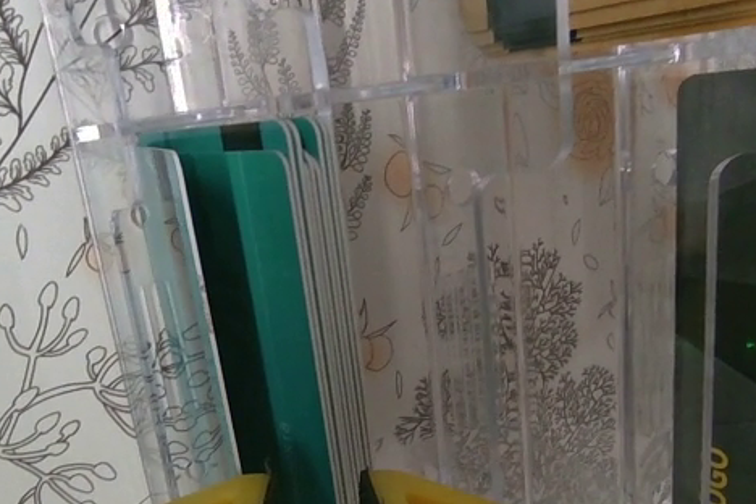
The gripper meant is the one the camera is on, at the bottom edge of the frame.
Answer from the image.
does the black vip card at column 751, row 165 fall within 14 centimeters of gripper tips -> Yep.
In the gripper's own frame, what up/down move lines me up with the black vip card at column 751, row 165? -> Up: 4.5 centimeters.
